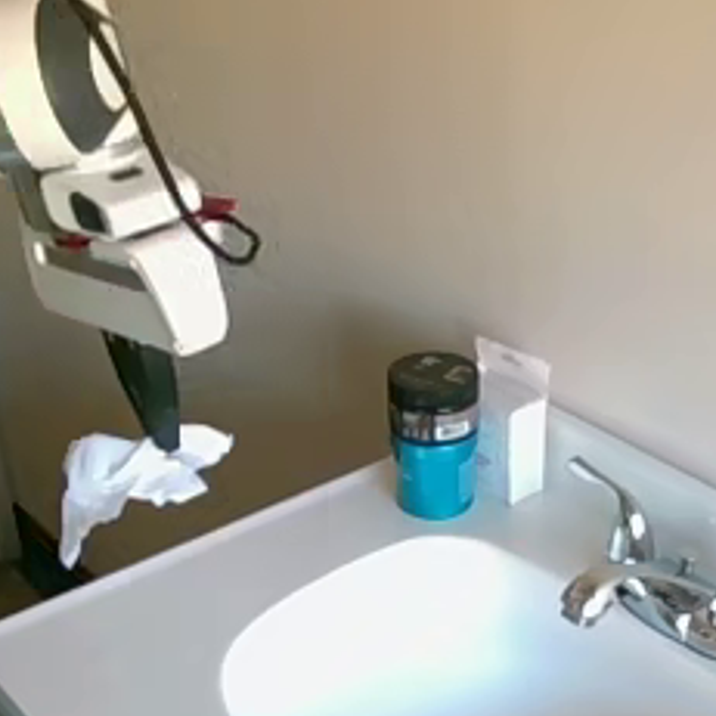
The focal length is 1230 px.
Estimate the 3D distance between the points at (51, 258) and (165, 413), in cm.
13.0
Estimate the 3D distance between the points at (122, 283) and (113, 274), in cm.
1.0
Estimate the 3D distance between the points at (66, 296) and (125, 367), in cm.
6.4
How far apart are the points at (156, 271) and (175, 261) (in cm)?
1.4
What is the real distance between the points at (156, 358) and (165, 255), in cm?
11.0
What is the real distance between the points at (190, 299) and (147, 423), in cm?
14.4
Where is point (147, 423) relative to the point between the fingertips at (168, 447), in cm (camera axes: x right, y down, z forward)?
-1.0, -1.6, -2.0
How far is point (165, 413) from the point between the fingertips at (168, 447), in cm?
3.3
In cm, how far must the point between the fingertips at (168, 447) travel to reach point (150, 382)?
6.2
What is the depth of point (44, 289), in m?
0.874
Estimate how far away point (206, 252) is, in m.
0.763
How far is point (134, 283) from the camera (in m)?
0.775
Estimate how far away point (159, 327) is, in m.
0.772
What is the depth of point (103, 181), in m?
0.750
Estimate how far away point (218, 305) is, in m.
0.774
